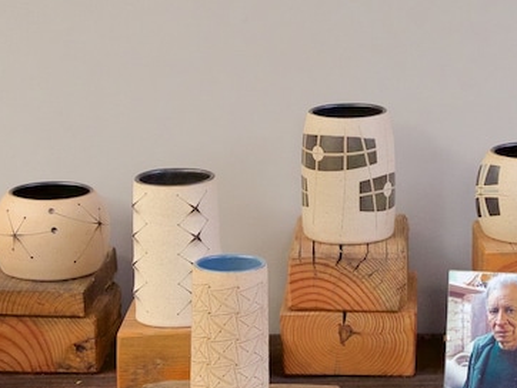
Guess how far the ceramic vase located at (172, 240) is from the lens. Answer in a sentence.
The ceramic vase located at (172, 240) has a depth from the camera of 2.31 m.
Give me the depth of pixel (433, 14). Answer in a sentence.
Pixel (433, 14) has a depth from the camera of 2.51 m.
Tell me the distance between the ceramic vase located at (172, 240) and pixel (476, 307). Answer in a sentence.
The Euclidean distance from the ceramic vase located at (172, 240) to pixel (476, 307) measures 0.37 m.
